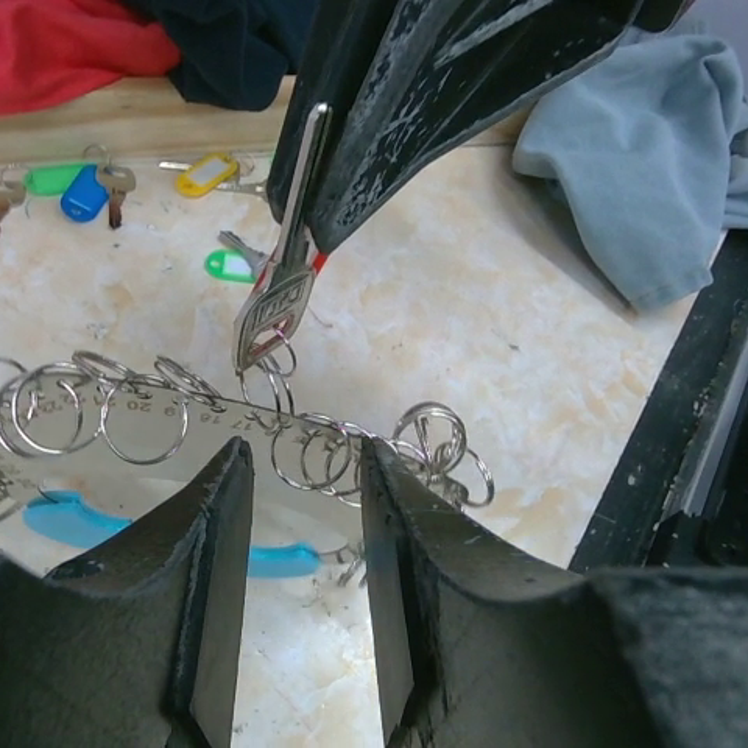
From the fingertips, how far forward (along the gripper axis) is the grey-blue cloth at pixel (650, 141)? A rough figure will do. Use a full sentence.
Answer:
For the fingertips to be even with the grey-blue cloth at pixel (650, 141), the arm must advance 32 centimetres.
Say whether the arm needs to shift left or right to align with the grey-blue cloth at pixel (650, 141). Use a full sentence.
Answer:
With respect to the fingers, the grey-blue cloth at pixel (650, 141) is located on the right.
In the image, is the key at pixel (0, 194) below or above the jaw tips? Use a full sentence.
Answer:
In the image, the key at pixel (0, 194) is above the jaw tips.
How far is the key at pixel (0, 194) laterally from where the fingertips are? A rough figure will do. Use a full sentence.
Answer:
The TCP must translate sideways to align with the key at pixel (0, 194), by 18 centimetres left.
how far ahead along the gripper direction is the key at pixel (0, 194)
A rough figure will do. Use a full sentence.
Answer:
The approach-axis offset between the TCP and the key at pixel (0, 194) is 23 centimetres.
